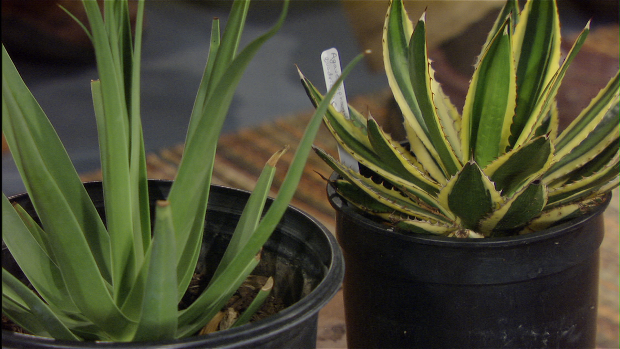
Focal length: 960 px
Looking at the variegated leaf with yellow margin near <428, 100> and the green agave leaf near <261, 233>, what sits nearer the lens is the green agave leaf.
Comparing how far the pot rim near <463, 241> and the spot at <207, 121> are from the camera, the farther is the pot rim near <463, 241>.
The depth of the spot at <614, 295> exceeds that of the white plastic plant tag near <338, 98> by 0.186m.
